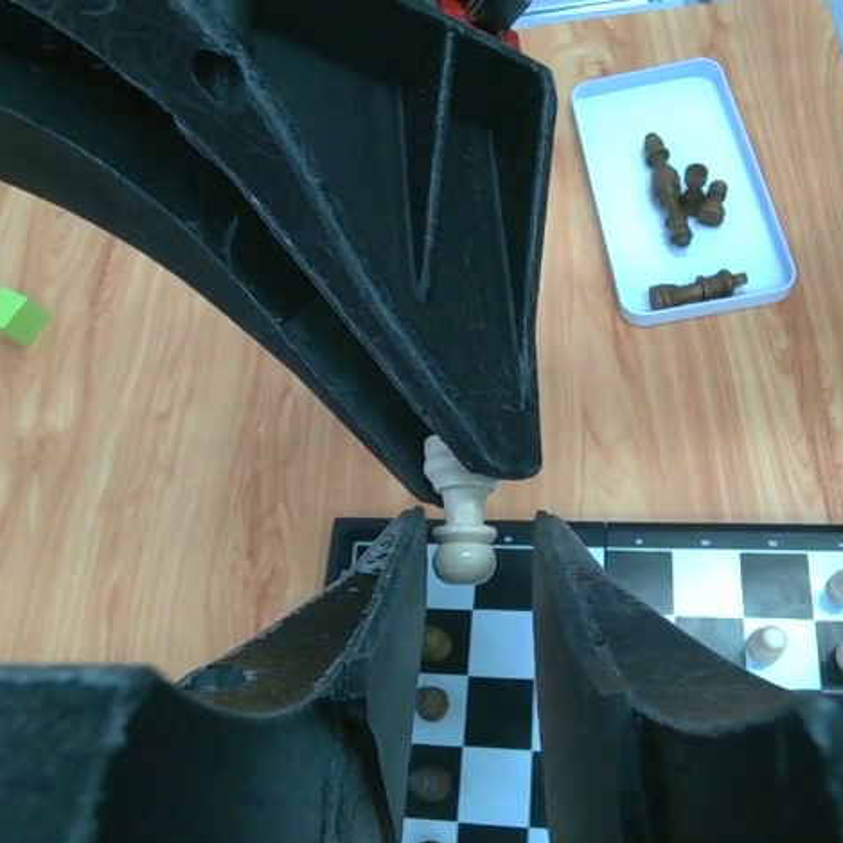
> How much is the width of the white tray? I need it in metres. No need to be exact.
0.10 m
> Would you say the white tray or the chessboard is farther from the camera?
the white tray
